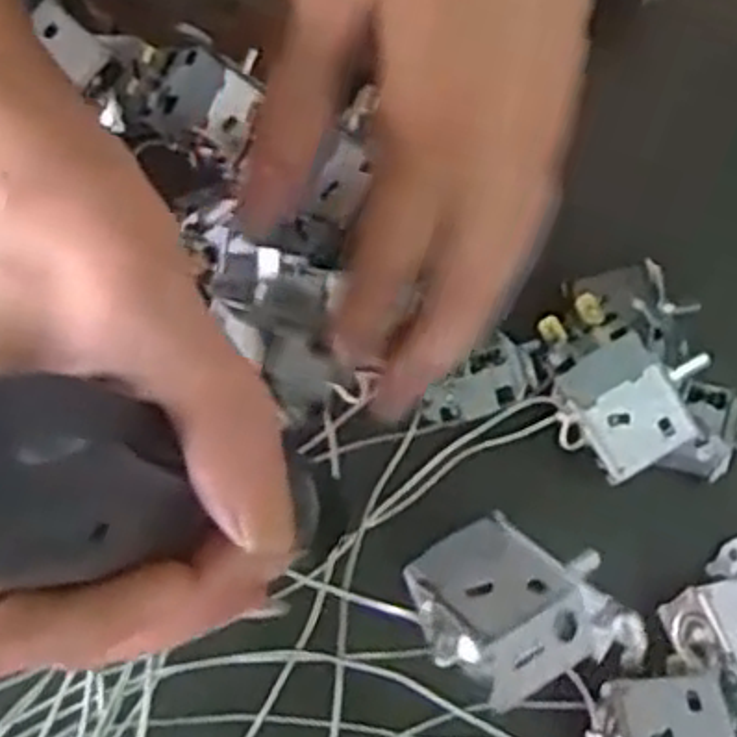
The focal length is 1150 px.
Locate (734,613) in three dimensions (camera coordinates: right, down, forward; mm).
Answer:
(123, 83, 391)

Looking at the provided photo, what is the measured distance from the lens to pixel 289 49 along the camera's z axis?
0.938 ft

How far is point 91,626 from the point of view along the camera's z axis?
0.738ft

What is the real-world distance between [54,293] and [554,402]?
0.20 meters

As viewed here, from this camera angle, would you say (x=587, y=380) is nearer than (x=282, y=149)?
No

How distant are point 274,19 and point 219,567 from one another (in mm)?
437

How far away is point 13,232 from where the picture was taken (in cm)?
23.7

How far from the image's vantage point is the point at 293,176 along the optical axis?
285mm

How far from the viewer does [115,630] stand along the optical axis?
0.748 feet

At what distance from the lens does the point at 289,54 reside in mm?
285

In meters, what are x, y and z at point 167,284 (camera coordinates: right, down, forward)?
(-0.040, -0.017, 0.228)

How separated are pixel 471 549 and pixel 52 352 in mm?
137

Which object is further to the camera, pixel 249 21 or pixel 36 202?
pixel 249 21

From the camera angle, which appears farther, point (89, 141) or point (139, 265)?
point (89, 141)

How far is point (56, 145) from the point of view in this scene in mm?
250

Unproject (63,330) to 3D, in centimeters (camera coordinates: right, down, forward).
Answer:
(-6.1, -0.8, 22.8)

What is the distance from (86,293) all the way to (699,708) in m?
0.22

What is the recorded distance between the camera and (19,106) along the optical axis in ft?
0.83

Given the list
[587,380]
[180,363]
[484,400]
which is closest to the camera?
[180,363]

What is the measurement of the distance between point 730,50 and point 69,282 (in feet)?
1.19

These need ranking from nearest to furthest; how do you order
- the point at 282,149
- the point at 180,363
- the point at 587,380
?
the point at 180,363 < the point at 282,149 < the point at 587,380

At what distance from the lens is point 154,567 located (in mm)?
230
